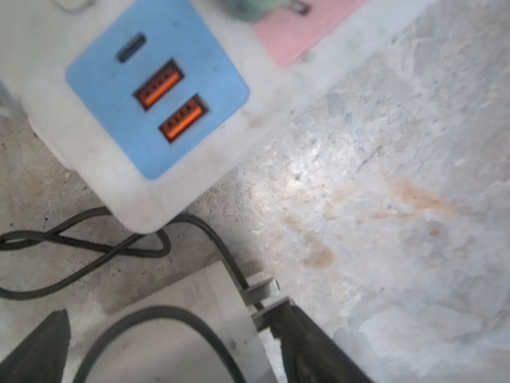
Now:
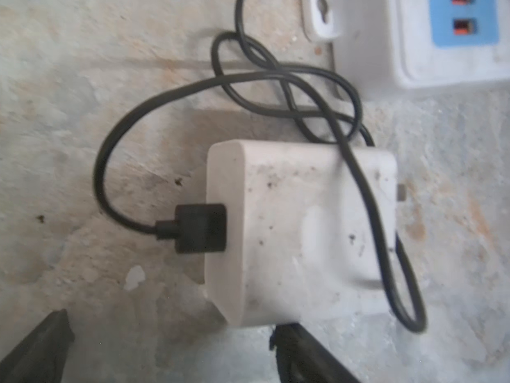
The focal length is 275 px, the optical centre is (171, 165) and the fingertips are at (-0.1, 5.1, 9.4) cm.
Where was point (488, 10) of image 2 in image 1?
[211, 67]
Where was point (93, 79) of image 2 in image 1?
out of view
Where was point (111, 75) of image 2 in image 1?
out of view
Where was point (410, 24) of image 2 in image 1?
[104, 183]
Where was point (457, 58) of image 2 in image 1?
[190, 170]
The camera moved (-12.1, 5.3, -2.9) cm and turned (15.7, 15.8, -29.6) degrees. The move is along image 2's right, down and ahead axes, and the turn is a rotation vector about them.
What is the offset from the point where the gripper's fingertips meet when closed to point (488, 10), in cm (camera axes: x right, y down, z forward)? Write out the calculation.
In image 1: (211, 67)
Lens distortion: small
Without the rotation = (211, 67) rotated by (-15.7, -15.8, 29.6) degrees = (159, 156)
Shift in x = 159 - 488 = -329 px
Pixels from centre = 159 - 171 = -12 px
Depth = (focal length · move right - pixels from centre · move ahead) / shift = (275 · (-12.1) - (-12) · (-2.9)) / (-329) = (-3327.5 - 34.8) / (-329) = -3362.3 / (-329) = 10.2 cm
Right of the camera ≈ 11.7 cm
Down from the camera ≈ -5.4 cm
Offset = (right, down, depth) - fingertips = (11.7, -5.4, 10.2) - (-0.1, 5.1, 9.4) = (11.8, -10.5, 0.8) cm
Between the fingers? no
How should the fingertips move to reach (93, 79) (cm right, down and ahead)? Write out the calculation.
In image 1: out of view, so can't triangulate
Depth by eye ≈ 10.0 cm
Right of the camera ≈ -2.8 cm
Down from the camera ≈ -2.9 cm
Offset = (right, down, depth) - fingertips = (-2.8, -2.9, 10.0) - (-0.1, 5.1, 9.4) = (-2.7, -8.0, 0.6) cm
Between the fingers? no
